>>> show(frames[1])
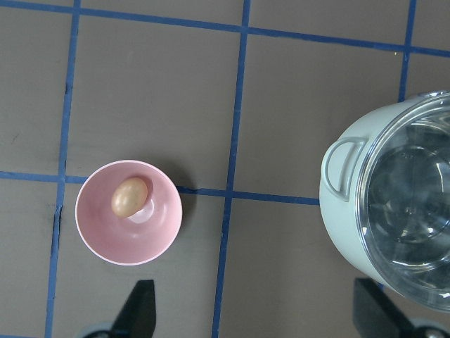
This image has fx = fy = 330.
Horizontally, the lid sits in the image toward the right.
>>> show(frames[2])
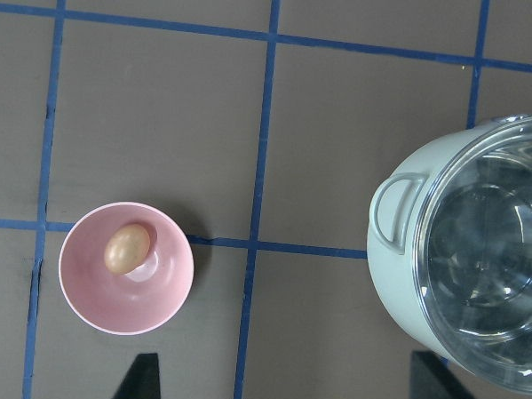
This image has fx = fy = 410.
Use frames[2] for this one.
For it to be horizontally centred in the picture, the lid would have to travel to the left.
